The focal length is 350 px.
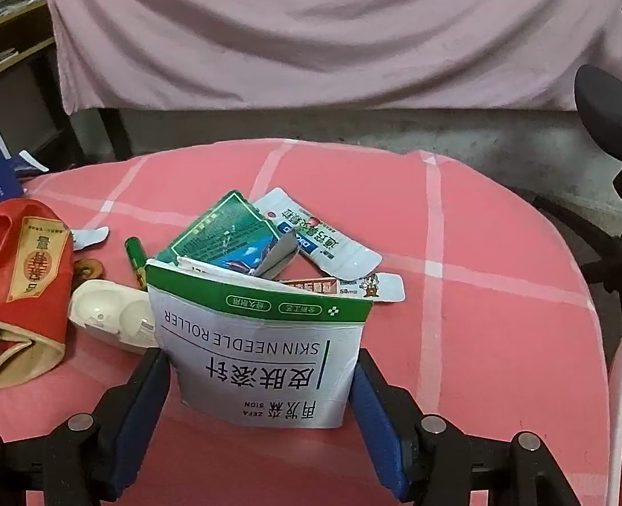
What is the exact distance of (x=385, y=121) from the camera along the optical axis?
0.953 metres

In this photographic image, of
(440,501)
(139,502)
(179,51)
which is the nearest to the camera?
(440,501)

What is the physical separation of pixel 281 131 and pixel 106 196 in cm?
89.6

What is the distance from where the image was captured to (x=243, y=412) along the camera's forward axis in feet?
0.330

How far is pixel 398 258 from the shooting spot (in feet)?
0.546

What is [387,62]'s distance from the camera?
29.64 inches

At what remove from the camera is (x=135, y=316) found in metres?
0.126

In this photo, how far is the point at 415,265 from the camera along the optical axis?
16.3 cm

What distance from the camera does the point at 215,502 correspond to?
0.281 feet

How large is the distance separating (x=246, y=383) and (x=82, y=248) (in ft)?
0.459

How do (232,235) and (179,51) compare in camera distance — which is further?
(179,51)

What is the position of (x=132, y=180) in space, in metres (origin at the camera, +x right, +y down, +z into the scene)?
(-0.125, -0.053, 0.220)

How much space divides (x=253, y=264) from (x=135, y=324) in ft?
0.205

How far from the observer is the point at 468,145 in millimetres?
935

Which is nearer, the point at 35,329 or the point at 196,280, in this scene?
the point at 196,280

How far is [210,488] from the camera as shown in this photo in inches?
3.51

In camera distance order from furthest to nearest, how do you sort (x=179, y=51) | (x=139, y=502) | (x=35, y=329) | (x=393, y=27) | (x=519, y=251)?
(x=179, y=51), (x=393, y=27), (x=519, y=251), (x=35, y=329), (x=139, y=502)

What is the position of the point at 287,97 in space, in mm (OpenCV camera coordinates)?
(-51, -411, 857)

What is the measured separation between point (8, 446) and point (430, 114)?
1.045 metres

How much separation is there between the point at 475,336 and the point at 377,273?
5.3 cm

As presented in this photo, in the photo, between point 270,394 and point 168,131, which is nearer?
point 270,394

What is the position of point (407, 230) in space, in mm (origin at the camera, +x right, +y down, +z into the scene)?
(51, -12, 179)

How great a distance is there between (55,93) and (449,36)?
132.5cm
